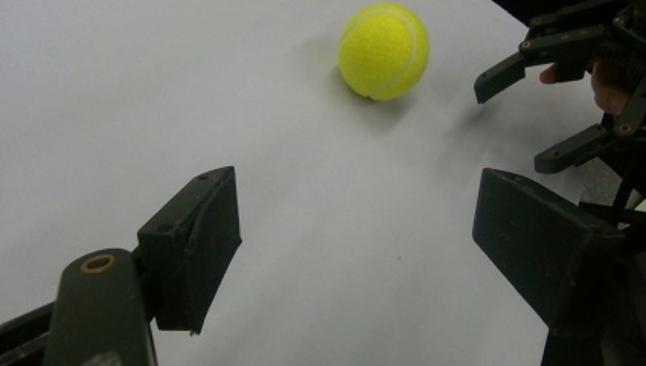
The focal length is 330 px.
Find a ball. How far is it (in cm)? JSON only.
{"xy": [384, 51], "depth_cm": 21.8}
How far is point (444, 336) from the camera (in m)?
0.201
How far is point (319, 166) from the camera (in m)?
0.226
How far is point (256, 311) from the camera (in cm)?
17.6
